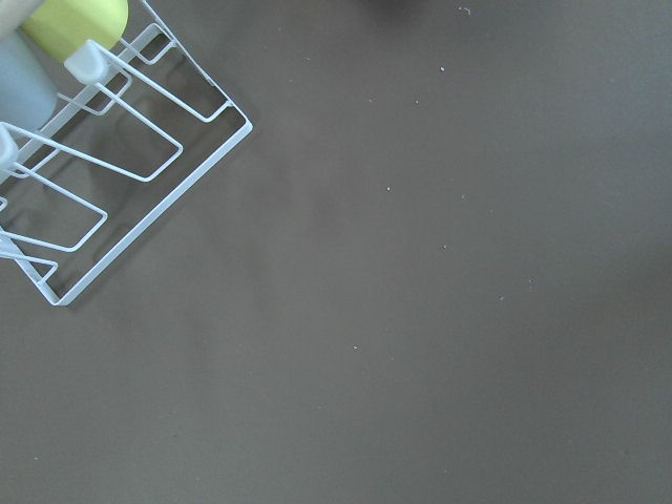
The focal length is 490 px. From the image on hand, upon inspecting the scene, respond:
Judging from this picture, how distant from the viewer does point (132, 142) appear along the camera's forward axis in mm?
438

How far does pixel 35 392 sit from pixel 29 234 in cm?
14.0

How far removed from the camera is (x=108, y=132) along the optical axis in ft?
1.448

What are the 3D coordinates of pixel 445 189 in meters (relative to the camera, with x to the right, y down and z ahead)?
(0.090, -0.054, 0.402)

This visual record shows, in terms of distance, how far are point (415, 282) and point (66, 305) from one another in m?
0.303

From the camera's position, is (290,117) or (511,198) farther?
(290,117)

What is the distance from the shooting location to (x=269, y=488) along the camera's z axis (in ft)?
1.288

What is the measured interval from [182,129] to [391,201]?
0.642 ft

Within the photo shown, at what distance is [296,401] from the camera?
39.7 centimetres

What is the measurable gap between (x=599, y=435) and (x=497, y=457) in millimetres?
78

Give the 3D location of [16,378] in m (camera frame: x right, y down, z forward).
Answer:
(-0.281, 0.109, 0.427)

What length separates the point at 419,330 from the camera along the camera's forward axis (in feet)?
1.287

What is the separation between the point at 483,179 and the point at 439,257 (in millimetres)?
74

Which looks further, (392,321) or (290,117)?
(290,117)

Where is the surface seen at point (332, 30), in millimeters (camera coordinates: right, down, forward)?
(-4, -196, 427)

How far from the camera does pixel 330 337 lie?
0.400m

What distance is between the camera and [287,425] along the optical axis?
396 millimetres

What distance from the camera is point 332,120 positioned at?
41.8 centimetres

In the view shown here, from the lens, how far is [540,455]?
1.223 feet

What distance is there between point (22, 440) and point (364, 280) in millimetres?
327
